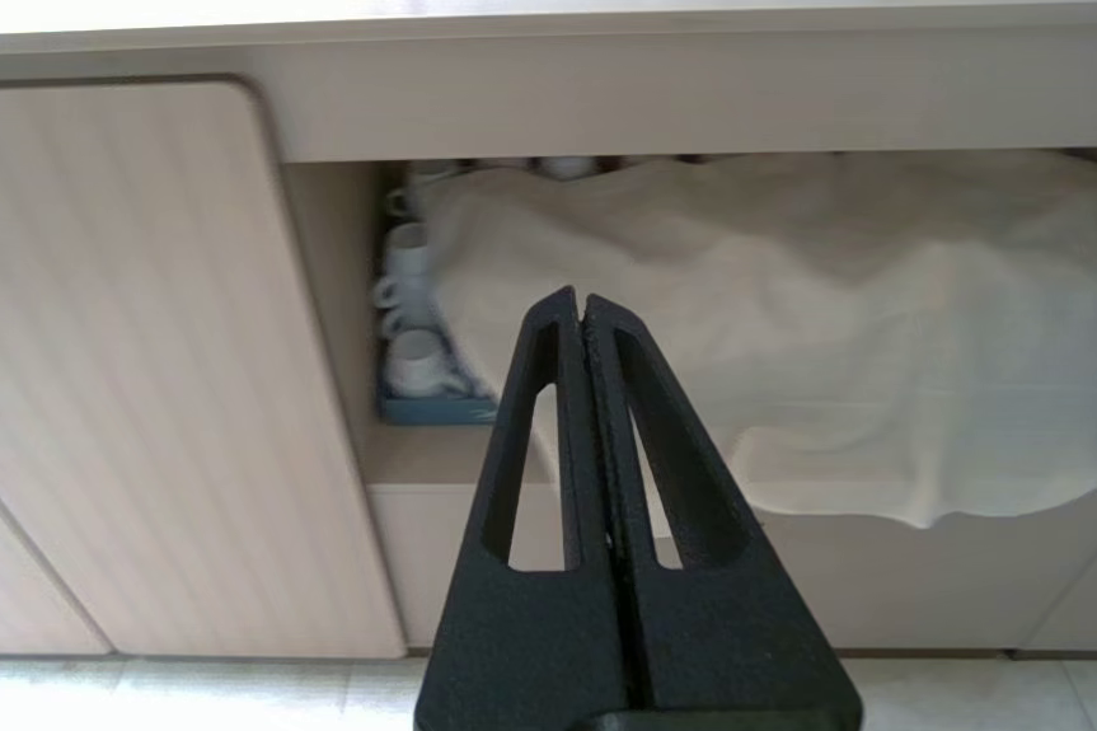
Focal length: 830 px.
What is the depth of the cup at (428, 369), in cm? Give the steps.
True size ≈ 7.2 cm
Endpoints: (428, 331), (428, 397)
Size in the image = 397 - 331 = 66 px
Distance = focal length × true size / size in the image = 830 × 7.2 / 66 = 90.5 cm
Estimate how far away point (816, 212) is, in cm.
84.0
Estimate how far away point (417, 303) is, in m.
0.89
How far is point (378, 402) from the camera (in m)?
0.91
